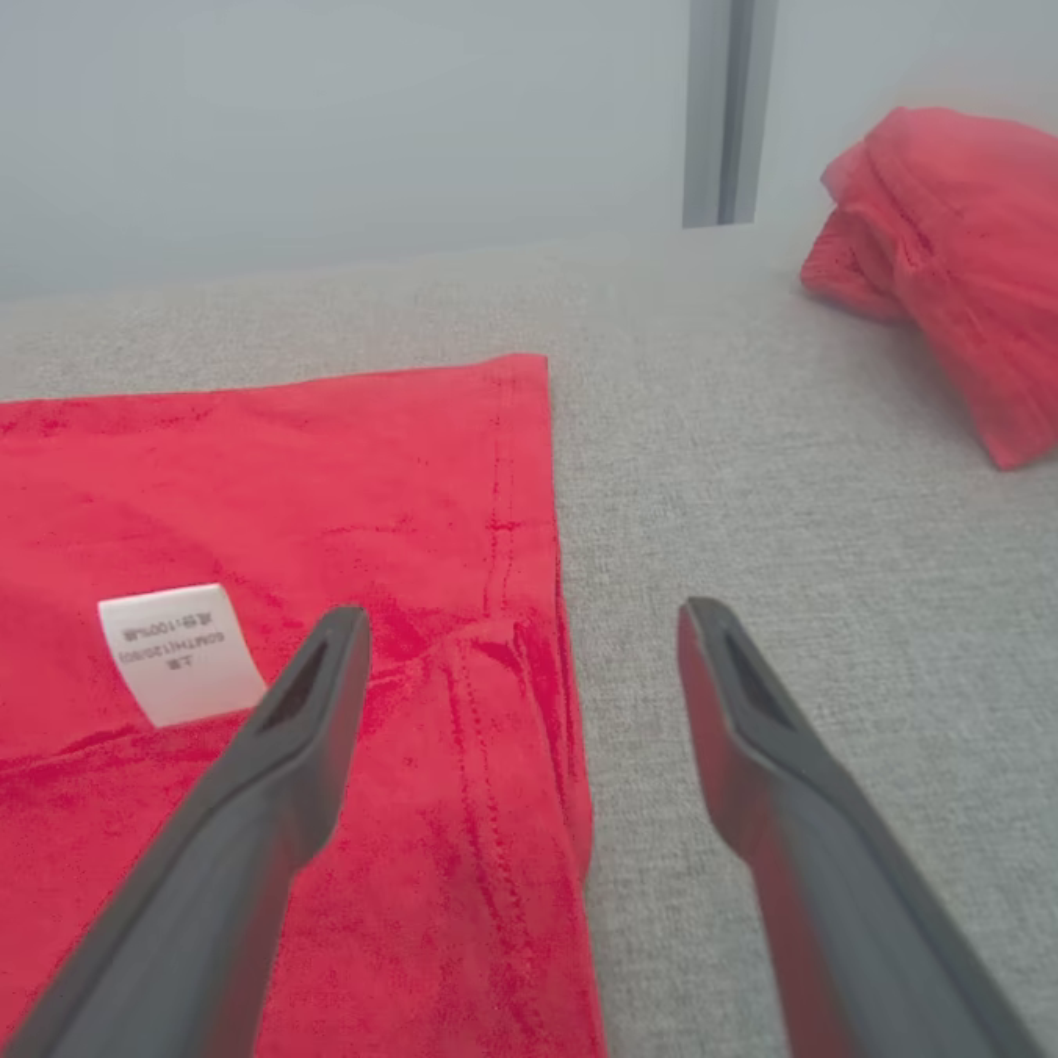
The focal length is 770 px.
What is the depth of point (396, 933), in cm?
13.7
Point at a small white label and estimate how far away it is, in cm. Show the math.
Position in the image: (169, 629)
Opposite edges: (119, 666), (243, 640)
Span in pixels = √((243 - 119)² + (666 - 640)²) = 127 px
True span ≈ 2.5 cm
Distance from the camera = focal length · true span / span in pixels = 770 · 2.5 / 127 = 15.2 cm
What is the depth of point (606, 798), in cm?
16.1
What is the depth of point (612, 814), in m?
0.159
